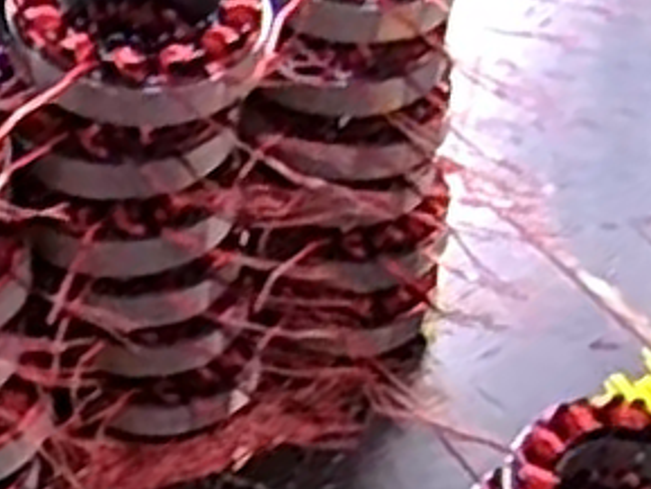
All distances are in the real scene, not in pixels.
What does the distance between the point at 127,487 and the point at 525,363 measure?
0.184m

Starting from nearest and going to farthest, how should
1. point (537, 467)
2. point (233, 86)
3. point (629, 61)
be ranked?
point (233, 86) → point (537, 467) → point (629, 61)

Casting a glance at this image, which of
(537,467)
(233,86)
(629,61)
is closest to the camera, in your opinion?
(233,86)

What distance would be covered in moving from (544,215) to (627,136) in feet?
0.292

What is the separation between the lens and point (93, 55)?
46.4 cm

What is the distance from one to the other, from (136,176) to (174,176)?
0.042 ft

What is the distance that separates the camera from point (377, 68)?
1.796ft

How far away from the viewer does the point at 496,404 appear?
633mm

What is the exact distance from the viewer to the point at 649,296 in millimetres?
690

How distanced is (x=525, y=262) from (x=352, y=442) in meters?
0.139

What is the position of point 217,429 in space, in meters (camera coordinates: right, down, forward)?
(-0.044, 0.075, 0.590)

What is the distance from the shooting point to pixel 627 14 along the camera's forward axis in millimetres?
869

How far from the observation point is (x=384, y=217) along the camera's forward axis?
0.590 meters

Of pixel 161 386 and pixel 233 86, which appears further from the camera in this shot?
pixel 161 386

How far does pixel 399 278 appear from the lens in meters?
0.605

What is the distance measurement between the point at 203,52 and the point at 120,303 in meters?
0.098

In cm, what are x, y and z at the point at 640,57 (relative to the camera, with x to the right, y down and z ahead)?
(17.5, -10.5, 84.4)

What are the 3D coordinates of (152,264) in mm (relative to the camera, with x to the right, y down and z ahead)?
(-60, 7, 508)

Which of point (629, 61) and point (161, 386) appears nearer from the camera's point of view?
point (161, 386)

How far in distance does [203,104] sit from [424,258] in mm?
167

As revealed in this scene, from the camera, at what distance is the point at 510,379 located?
0.637 m

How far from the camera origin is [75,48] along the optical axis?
46.6 centimetres
